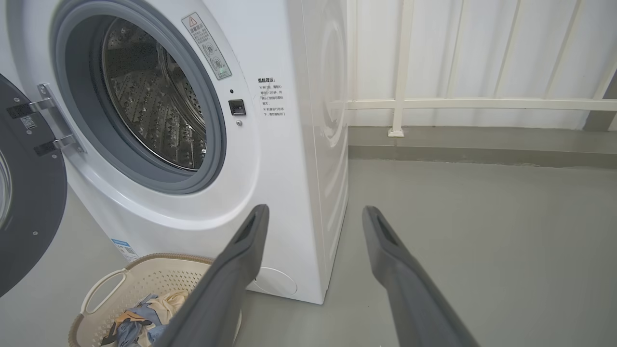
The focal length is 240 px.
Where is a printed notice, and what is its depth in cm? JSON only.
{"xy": [271, 88], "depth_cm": 28.7}
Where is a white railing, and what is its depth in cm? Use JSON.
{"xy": [397, 104], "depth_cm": 105.4}
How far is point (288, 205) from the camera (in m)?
0.380
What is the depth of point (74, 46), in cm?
36.2
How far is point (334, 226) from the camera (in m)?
0.592
